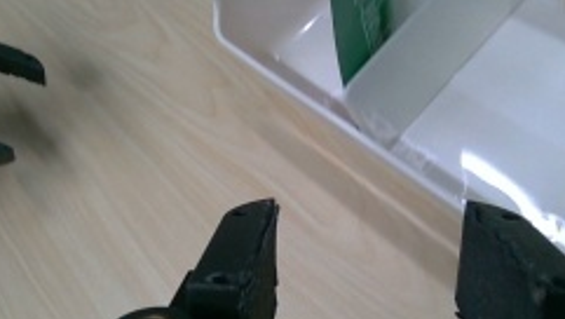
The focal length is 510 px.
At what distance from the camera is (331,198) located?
0.873ft

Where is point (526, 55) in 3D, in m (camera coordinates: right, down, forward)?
(0.125, -0.053, 0.257)

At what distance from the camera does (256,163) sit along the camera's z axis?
29.7 cm

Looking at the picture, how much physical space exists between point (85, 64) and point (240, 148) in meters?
0.177

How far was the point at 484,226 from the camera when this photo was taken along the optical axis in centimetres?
8.4

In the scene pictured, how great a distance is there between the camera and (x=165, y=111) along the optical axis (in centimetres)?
34.9

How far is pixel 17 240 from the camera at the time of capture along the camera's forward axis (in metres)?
0.351

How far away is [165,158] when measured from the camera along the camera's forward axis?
0.329 metres

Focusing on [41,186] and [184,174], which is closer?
[184,174]

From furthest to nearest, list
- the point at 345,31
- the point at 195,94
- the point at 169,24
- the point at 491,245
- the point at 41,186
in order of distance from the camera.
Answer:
the point at 169,24, the point at 41,186, the point at 195,94, the point at 345,31, the point at 491,245

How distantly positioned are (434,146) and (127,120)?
0.212 m

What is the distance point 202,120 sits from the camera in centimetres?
33.1

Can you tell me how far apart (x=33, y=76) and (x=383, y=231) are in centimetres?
25.6

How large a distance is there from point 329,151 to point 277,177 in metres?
0.032

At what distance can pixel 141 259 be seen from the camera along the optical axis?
29.9 cm

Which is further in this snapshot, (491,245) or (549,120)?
(549,120)

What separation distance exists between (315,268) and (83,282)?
0.149 m

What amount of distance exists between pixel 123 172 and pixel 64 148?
0.064m

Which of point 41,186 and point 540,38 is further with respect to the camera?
point 41,186

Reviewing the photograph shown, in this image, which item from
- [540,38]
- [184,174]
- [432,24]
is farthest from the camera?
[184,174]

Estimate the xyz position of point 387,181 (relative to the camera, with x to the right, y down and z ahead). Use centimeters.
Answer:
(5.4, 1.2, 25.7)

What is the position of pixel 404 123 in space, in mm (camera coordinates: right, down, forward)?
(62, -18, 259)

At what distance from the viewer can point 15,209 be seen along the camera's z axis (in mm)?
367
